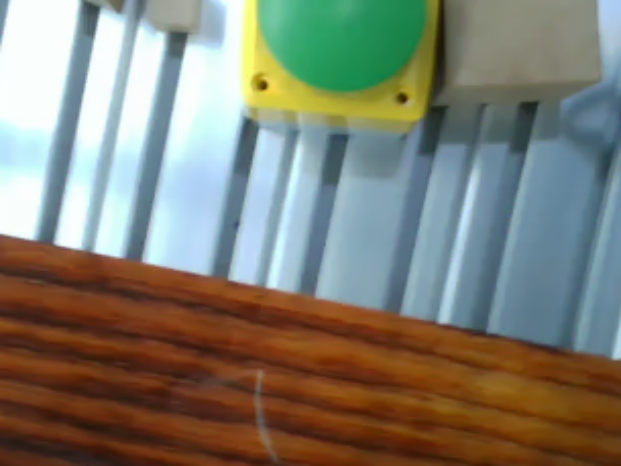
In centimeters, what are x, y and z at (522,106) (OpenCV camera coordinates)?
(10.0, -5.9, 43.7)

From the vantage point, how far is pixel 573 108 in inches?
17.21

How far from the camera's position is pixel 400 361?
16.45 inches

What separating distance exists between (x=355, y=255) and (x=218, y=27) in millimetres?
125

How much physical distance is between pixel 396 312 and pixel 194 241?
0.099 metres

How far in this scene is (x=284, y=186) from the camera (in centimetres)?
43.0

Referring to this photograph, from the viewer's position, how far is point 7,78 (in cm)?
43.2

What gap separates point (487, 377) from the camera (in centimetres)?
41.8

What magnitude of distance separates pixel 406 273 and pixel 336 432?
79 mm

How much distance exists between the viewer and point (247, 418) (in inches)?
16.21

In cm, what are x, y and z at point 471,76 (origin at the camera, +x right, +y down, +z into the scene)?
(6.5, -6.3, 37.1)

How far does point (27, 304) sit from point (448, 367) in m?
0.194

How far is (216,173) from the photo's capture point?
42.9 cm

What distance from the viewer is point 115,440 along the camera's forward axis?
40.9 cm

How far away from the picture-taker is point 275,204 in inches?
16.85

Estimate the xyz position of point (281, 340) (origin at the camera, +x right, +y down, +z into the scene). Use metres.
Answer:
(-0.013, 0.049, 0.418)

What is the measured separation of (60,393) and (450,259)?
18.8 centimetres

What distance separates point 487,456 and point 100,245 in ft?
0.659
